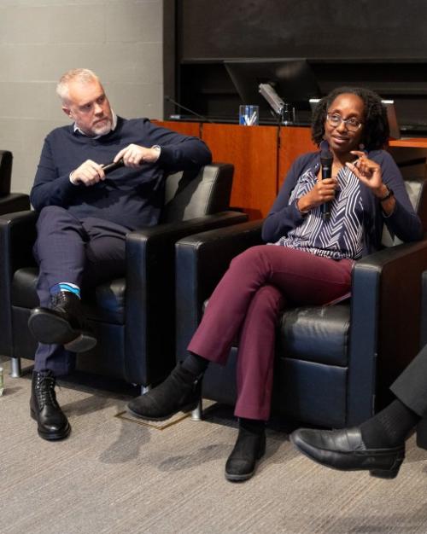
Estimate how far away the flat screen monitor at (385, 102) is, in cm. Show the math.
Opposite edges: (311, 112), (396, 114)
Actual size ≈ 36.1 cm
Apparent size = sqrt((396 - 311)^2 + (114 - 112)^2) = 85 px
Focal length ≈ 860 px
Depth = focal length * actual size / apparent size = 860 * 36.1 / 85 = 365.2 cm
